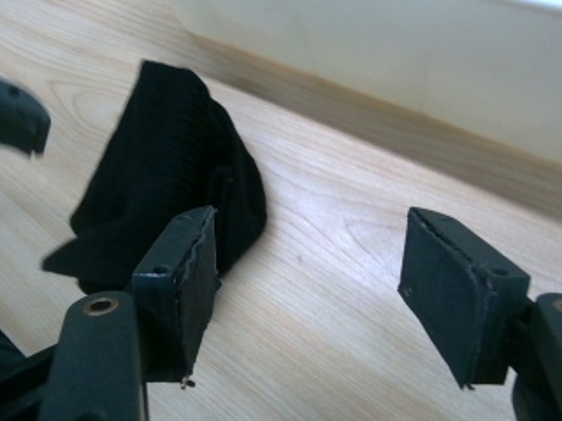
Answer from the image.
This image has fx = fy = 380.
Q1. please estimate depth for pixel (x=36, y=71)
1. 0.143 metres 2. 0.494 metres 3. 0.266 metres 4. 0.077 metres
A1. 3

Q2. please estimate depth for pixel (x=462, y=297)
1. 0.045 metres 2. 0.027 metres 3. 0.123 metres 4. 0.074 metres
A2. 4

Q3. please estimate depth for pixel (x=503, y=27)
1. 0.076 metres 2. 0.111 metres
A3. 2

